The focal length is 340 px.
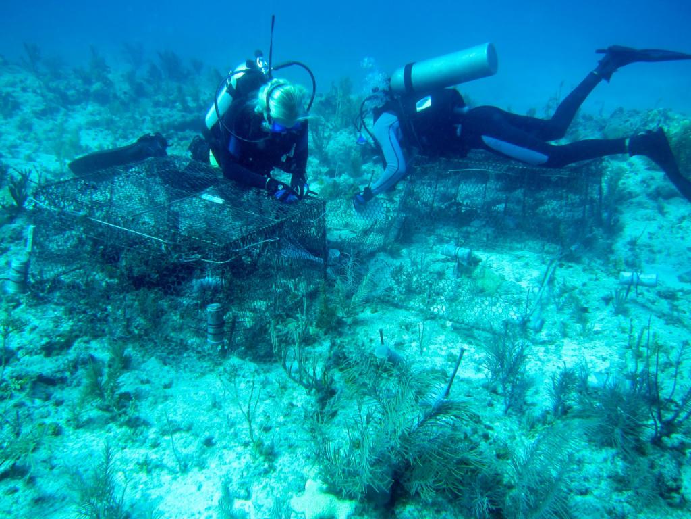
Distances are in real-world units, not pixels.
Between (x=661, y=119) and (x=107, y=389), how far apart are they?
1392 centimetres

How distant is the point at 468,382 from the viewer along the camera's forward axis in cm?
334

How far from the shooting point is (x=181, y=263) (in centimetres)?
346

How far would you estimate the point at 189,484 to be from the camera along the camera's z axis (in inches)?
98.7

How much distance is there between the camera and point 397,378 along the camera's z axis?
10.0 ft

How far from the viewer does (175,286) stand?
12.0 feet

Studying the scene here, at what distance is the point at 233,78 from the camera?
502 centimetres

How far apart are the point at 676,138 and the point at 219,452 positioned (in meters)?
9.23

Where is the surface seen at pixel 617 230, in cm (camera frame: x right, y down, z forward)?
(472, -50, 599)

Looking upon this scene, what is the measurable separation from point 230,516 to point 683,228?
26.0 ft

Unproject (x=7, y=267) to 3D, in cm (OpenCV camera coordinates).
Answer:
(-483, 11, 492)

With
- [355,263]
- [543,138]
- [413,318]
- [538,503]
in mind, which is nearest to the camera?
[538,503]

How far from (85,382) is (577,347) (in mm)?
4972

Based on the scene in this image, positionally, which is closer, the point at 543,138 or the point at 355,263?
the point at 355,263

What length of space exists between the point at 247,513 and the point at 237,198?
128 inches

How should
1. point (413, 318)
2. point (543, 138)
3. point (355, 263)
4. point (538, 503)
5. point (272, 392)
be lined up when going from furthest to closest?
point (543, 138), point (355, 263), point (413, 318), point (272, 392), point (538, 503)

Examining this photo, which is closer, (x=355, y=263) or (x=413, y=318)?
(x=413, y=318)

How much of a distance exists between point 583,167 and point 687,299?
2.27 m

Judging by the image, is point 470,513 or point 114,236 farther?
point 114,236

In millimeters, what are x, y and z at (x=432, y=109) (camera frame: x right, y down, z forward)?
(1413, -2447, 5613)

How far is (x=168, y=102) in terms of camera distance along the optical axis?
14.8 meters

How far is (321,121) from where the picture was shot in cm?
1209

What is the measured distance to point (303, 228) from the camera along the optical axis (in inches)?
162
